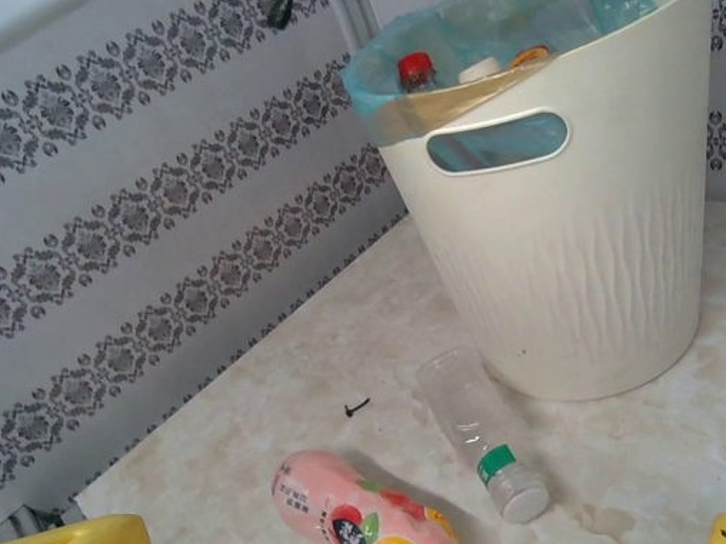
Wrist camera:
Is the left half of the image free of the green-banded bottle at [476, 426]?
Yes
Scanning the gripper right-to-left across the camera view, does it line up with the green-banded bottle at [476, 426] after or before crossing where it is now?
Before
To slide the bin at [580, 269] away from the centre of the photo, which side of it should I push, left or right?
Left
